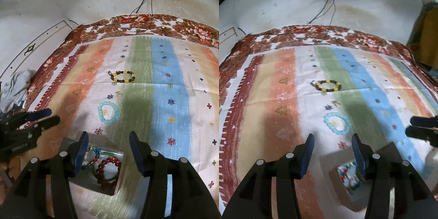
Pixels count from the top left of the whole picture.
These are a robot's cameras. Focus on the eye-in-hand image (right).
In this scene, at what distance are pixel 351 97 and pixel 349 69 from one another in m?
0.180

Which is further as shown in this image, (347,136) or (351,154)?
(347,136)

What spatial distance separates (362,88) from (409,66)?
918mm

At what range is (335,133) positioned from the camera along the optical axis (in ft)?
0.842

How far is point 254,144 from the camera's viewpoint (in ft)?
0.644

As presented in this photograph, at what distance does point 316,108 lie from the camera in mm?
294

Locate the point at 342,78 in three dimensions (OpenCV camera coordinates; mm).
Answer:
(54, -124, 400)

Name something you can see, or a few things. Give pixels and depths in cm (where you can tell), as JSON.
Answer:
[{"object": "black-and-yellow bead bracelet", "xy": [327, 86]}, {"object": "floral blanket", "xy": [314, 35], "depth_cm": 67.8}, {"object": "metal box", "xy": [388, 148], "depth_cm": 17.9}, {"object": "pale blue bead bracelet", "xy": [337, 124]}]

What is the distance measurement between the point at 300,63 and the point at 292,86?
0.164 meters

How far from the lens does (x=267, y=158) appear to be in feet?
0.603

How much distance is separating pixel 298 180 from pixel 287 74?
35.6 cm

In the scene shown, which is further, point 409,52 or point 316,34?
point 409,52

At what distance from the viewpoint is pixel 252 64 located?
1.312 feet

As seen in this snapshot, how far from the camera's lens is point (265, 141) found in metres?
0.209

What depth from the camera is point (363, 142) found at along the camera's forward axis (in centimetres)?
25.1

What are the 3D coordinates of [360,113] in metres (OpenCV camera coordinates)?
(0.098, 0.014, 0.307)

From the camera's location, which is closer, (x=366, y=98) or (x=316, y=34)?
(x=366, y=98)

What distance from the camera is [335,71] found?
423mm
